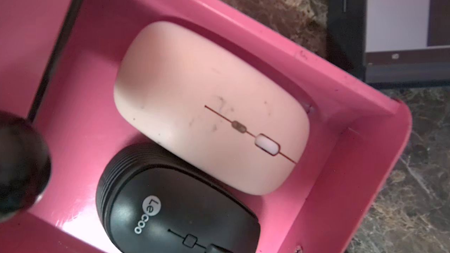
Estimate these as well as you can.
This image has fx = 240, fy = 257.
Q: Determine the length of the pale mouse at pixel (190, 94). I need it in centimetres. Use a full sentence.
A: In real life, the pale mouse at pixel (190, 94) is about 10.8 cm long.
